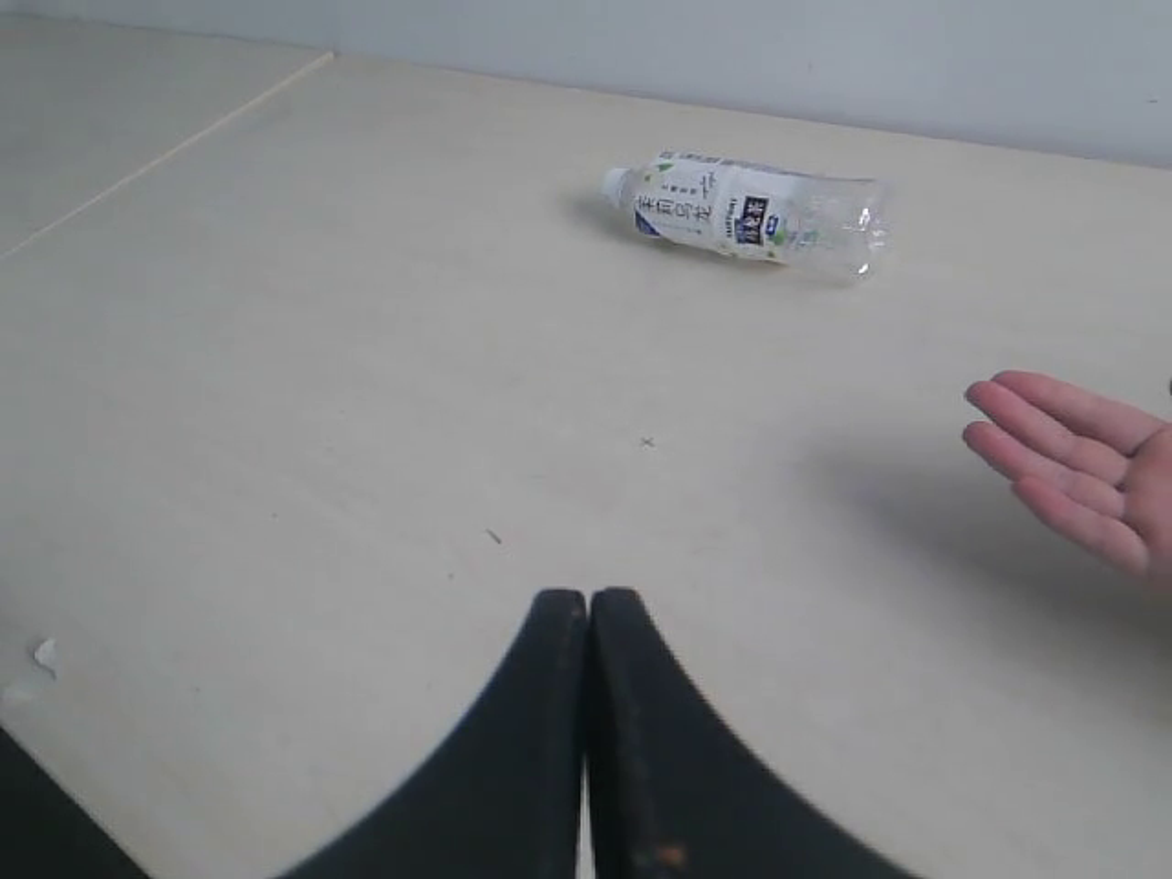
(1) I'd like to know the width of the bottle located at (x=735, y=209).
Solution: I'd estimate 6.0 centimetres.
